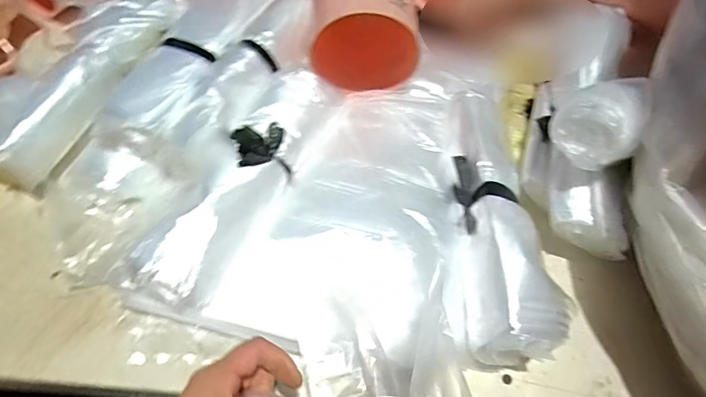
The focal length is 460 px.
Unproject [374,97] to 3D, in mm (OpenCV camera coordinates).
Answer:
(27, -132, 595)

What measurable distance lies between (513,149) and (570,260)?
0.491 feet

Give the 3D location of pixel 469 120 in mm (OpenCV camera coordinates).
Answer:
(140, -94, 549)

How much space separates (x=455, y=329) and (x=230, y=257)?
0.772 ft

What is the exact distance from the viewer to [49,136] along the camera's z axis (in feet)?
1.699

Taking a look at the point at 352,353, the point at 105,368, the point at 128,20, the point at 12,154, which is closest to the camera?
the point at 352,353

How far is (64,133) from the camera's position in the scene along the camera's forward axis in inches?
21.11

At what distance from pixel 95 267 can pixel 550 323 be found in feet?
1.492

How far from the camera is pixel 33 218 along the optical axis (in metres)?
0.513

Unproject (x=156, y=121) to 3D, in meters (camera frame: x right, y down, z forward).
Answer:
(-0.212, -0.083, 0.492)

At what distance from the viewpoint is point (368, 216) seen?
493 millimetres

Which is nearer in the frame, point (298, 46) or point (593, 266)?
point (593, 266)

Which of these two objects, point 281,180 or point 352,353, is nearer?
point 352,353

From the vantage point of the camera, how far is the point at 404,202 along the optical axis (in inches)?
20.01

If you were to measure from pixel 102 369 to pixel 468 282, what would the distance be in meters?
0.362

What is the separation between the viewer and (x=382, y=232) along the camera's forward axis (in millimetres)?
477

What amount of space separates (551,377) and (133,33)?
25.02 inches

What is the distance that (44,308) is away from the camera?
0.460 metres

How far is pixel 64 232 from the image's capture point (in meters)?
0.491

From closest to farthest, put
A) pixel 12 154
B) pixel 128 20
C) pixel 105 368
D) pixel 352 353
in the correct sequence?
1. pixel 352 353
2. pixel 105 368
3. pixel 12 154
4. pixel 128 20

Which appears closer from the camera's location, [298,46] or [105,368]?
[105,368]

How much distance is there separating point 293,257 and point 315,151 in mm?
142

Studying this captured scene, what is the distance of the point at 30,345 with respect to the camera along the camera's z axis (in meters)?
0.439
